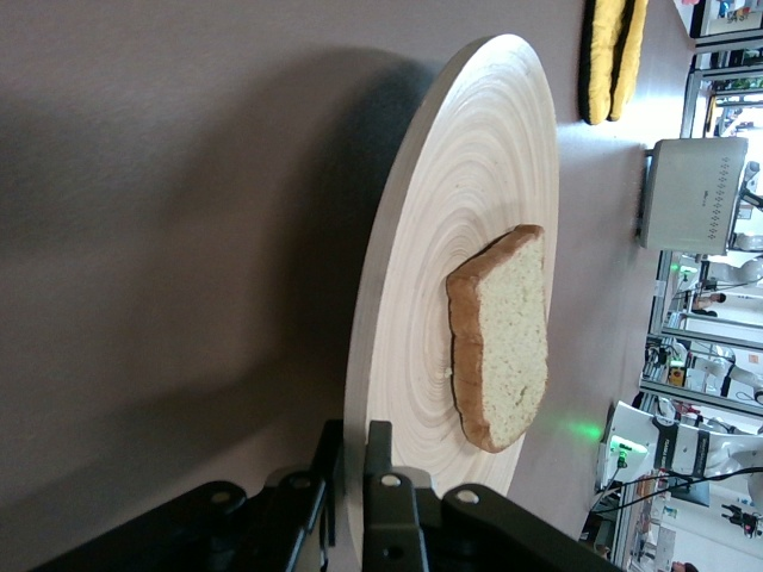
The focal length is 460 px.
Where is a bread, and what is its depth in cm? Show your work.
Location: (513, 346)
Opposite edges: (494, 239), (501, 450)
Size in pixels = √((501 − 494)² + (450 − 239)²) = 211 px
Actual size ≈ 14.4 cm
Distance = focal length × actual size / size in pixels = 460 × 14.4 / 211 = 31.4 cm
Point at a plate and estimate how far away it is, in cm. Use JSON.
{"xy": [464, 238], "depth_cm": 28.1}
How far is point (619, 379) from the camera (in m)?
1.179
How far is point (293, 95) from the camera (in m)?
0.183
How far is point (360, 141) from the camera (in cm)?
22.1
